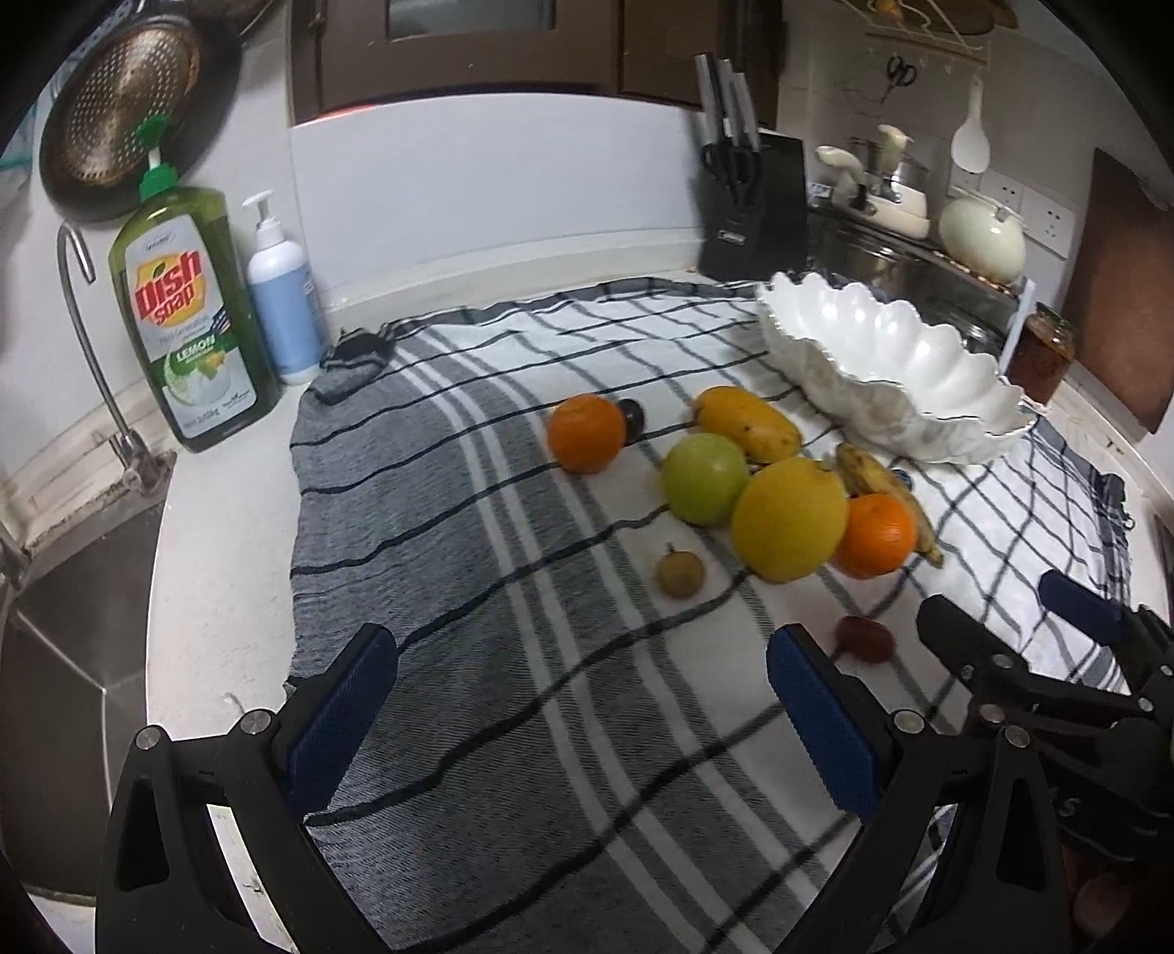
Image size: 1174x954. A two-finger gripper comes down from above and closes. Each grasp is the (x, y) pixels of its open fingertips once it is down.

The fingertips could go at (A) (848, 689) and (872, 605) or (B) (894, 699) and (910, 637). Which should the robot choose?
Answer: A

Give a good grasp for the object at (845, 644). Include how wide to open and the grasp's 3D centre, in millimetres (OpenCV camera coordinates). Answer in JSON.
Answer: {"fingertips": [[851, 676], [868, 614]], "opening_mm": 40, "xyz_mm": [137, 71, 183]}

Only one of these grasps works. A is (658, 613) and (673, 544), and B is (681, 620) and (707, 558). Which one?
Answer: A

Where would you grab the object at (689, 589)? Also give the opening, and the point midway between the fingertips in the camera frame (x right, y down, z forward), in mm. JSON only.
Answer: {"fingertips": [[654, 620], [688, 542]], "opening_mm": 51, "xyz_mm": [44, 39, 212]}

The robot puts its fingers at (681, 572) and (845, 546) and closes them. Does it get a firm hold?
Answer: No

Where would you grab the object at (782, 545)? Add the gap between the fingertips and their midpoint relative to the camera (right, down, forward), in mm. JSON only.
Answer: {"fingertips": [[715, 501], [857, 538]], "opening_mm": 76, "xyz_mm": [100, 10, 202]}

